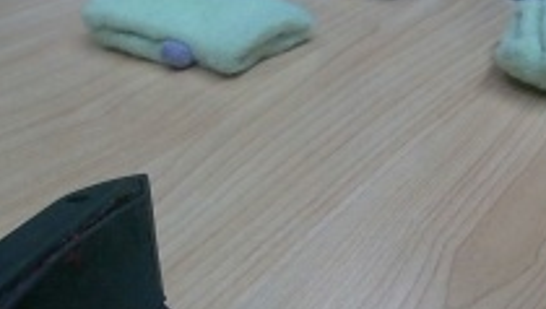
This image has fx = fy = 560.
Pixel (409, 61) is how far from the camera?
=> Close to 10.7 inches.
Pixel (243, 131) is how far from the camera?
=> Close to 9.4 inches.
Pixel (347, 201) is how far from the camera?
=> Close to 7.6 inches.
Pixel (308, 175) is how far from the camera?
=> Close to 8.2 inches.
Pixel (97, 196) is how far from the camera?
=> Close to 3.4 inches.
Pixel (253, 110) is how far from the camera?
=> Close to 9.9 inches.
